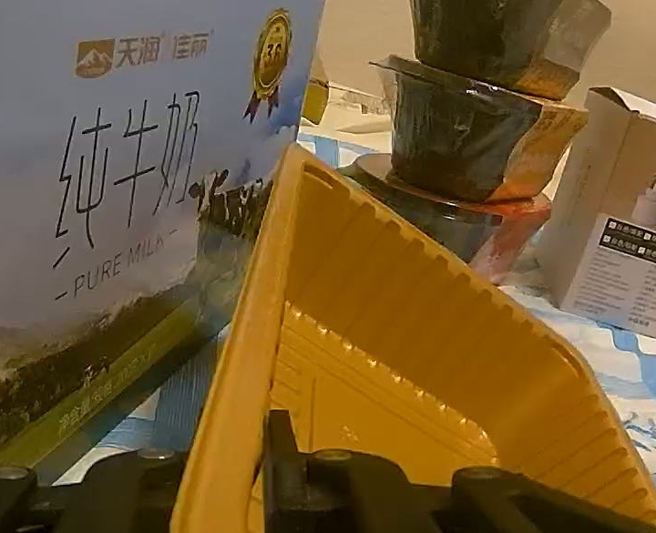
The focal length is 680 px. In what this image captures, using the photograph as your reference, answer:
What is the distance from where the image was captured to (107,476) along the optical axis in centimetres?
9.4

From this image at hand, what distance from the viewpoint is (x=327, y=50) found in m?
1.22

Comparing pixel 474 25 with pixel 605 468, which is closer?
pixel 605 468

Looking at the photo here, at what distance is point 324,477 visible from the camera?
0.350 ft

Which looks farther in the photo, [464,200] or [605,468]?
[464,200]

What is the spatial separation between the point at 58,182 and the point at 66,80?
0.105 feet

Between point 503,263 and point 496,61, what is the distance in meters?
0.18

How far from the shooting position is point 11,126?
162 mm

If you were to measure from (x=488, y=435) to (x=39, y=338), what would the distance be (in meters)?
0.25

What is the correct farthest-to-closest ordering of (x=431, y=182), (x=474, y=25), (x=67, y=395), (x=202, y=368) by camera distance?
(x=431, y=182) > (x=474, y=25) > (x=202, y=368) > (x=67, y=395)

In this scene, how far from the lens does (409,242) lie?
33.6 cm

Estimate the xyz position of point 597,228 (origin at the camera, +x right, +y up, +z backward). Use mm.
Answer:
(224, 31, -530)

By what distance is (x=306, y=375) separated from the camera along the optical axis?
0.29 meters

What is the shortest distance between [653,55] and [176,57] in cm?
132.7

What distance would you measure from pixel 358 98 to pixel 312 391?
0.96 meters

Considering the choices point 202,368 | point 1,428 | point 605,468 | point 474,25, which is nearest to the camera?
point 1,428

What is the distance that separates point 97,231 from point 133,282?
44 millimetres

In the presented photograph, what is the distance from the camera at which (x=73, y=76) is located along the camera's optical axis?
18.0cm

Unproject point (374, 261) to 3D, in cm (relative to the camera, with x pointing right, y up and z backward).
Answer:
(2.3, 0.3, -33.5)

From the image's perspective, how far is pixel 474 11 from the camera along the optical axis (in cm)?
41.5

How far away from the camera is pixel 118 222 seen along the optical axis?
0.24 metres

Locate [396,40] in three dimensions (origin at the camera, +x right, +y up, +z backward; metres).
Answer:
(0.136, 0.424, -1.227)
